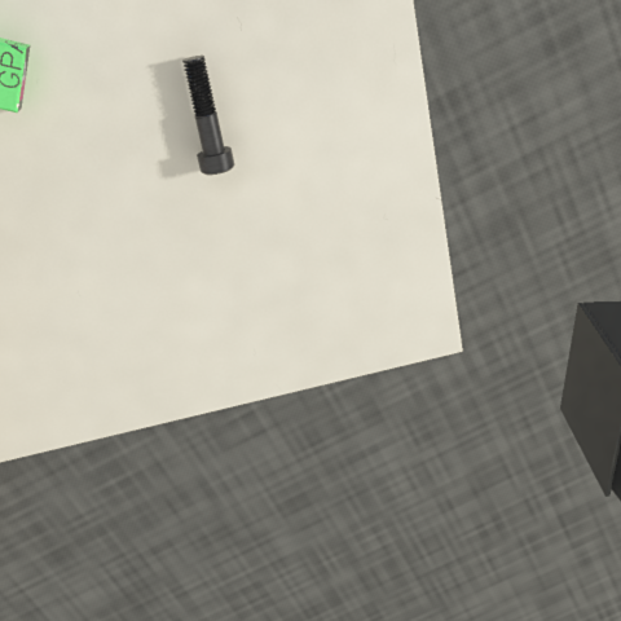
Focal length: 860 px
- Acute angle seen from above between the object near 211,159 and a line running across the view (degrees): 80°
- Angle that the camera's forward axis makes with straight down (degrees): 26°
